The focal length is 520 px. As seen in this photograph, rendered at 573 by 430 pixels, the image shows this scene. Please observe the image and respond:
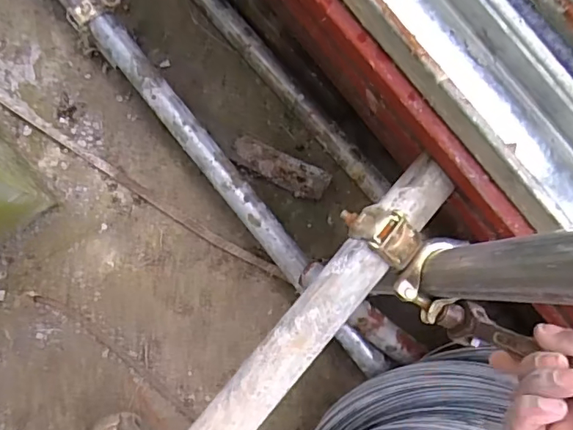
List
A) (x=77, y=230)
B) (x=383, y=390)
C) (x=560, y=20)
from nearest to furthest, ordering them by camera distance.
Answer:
(x=560, y=20) → (x=383, y=390) → (x=77, y=230)

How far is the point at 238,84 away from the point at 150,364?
536mm

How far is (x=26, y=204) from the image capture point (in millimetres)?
831

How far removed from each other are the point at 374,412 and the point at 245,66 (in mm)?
644

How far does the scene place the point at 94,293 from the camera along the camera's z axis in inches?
36.68

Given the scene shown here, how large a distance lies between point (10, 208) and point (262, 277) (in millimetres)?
425

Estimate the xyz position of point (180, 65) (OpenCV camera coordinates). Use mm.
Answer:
(-198, -280, 984)

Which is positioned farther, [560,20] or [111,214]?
[111,214]

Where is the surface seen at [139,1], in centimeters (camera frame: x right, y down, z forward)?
(-27.5, -40.0, 98.1)

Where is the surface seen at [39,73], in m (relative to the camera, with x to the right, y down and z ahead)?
(-0.449, -0.258, 0.957)

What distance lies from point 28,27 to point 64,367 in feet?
2.030

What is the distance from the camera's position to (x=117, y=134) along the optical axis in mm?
960

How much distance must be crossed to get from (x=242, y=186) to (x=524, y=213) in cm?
49.6

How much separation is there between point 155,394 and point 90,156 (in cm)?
43.9

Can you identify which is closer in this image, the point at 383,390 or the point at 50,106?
the point at 383,390

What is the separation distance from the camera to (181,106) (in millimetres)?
856

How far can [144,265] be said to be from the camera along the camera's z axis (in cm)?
94.1

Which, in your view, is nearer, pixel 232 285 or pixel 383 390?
pixel 383 390

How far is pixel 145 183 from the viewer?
3.130 ft

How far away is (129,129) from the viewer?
96.2cm

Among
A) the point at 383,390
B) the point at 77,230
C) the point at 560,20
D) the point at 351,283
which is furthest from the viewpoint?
the point at 77,230

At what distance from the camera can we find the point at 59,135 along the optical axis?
3.092 ft

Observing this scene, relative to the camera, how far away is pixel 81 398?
92.2cm
